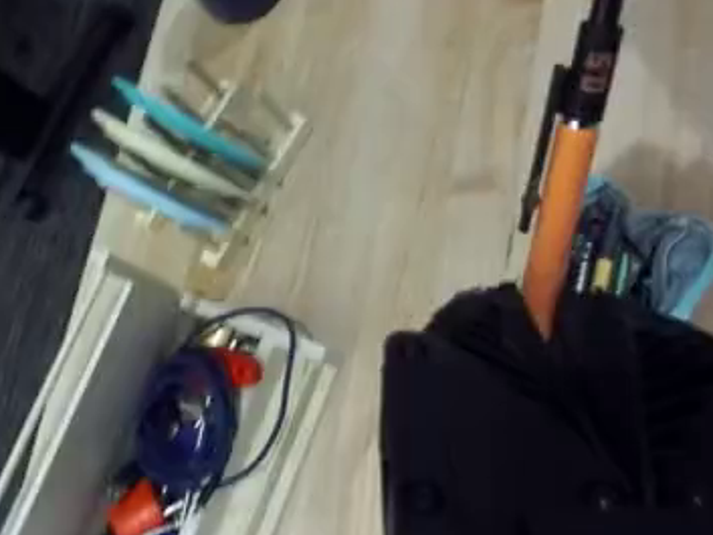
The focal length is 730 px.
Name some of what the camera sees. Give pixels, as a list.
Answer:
- orange pen (568, 162)

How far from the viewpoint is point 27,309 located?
1.631m

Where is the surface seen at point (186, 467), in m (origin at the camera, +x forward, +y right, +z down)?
(0.449, -0.102, 0.120)

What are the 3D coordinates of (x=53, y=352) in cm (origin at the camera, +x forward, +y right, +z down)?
(158.1, -64.2, 17.9)

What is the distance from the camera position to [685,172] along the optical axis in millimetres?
465

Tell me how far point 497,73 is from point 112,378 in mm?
326

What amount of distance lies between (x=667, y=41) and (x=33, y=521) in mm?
489

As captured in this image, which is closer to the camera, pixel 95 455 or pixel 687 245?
pixel 687 245

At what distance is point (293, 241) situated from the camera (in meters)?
0.525

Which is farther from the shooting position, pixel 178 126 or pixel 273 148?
pixel 273 148

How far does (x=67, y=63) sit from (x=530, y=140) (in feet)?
4.881

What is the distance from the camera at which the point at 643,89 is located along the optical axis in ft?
1.595

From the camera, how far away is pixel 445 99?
52.3cm

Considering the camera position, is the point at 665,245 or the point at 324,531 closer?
the point at 665,245

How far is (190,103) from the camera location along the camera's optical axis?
579 mm

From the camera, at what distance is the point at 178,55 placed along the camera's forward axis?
1.957 feet

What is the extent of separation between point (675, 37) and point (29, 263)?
4.960 feet

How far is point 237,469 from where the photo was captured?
0.451 m
